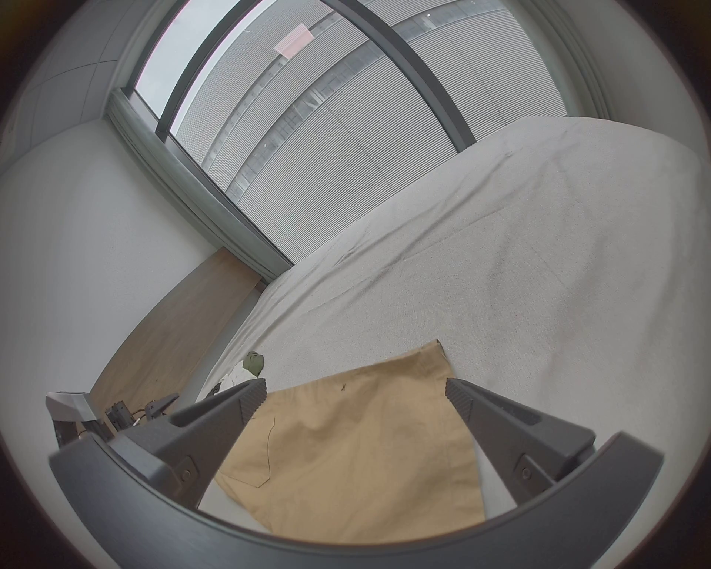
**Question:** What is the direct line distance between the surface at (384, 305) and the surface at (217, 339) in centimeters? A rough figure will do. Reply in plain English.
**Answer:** I get 113 cm.

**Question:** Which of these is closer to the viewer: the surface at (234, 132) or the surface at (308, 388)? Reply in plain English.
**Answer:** It's the surface at (308, 388).

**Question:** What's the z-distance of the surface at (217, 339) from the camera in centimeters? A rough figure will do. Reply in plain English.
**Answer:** It's roughly 98 cm from the lens.

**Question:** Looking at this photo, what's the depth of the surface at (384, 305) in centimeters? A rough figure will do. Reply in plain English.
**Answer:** Depth: 33 cm.

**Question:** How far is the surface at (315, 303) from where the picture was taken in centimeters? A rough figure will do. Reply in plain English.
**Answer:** 54 cm or so.

